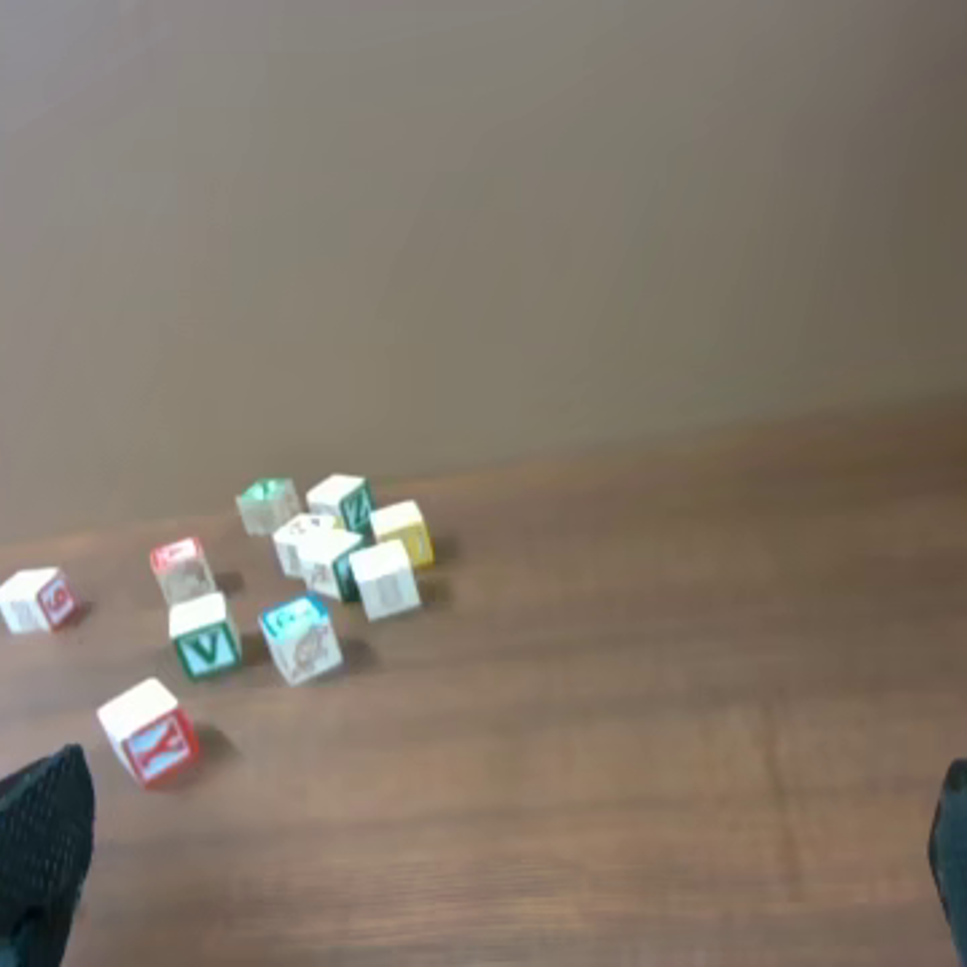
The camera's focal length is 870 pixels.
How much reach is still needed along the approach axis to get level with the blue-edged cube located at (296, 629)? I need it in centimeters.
about 29.0 centimeters
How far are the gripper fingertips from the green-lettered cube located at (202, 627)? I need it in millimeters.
about 394 millimeters
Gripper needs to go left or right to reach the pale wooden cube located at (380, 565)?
left
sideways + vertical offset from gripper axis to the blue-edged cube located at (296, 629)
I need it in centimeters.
left 10.9 centimeters, then down 17.5 centimeters
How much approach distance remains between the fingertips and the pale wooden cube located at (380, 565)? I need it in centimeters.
about 34.3 centimeters
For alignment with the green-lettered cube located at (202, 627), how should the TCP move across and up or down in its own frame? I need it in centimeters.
left 16.3 centimeters, then down 18.6 centimeters
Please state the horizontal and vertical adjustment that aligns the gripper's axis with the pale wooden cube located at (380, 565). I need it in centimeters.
left 7.5 centimeters, then down 16.9 centimeters
